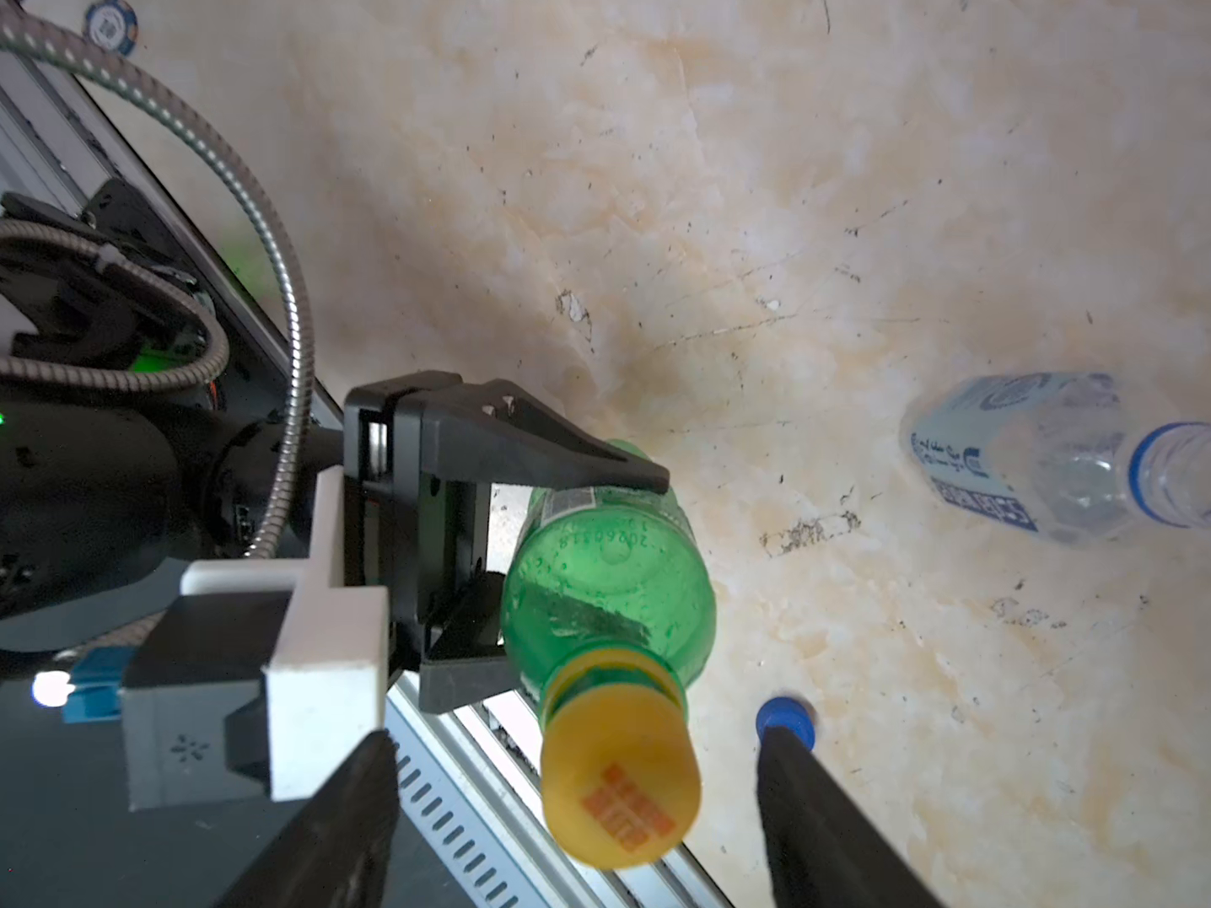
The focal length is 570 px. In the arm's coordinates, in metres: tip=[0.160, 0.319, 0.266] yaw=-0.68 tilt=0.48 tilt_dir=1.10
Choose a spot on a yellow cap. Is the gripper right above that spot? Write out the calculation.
Yellow cap: pixel (618, 792)
Going straight down, the gripper lands at: (582, 772)
Offset right in the picture ≈ 0.007 m
Offset up in the picture ≈ -0.001 m
Picture right, in the arm's axes = (cos(yaw), sin(yaw)) = (cos(-0.68), sin(-0.68)) = (0.778, -0.629)
Picture up, in the arm's axes = (-sin(yaw), cos(yaw)) = (0.629, 0.778)
Move = offset right × picture right + offset up × picture up = 0.007 × (0.778, -0.629) + (-0.001) × (0.629, 0.778) = (0.005, -0.005) m
New position = tip + move = (0.160, 0.319) + (0.005, -0.005) = (0.165, 0.314) m
Distance to move = √(0.005² + (-0.005)²) = 0.007 m
Lined up (within 0.02 m)? 0.007 < 0.02, so yes
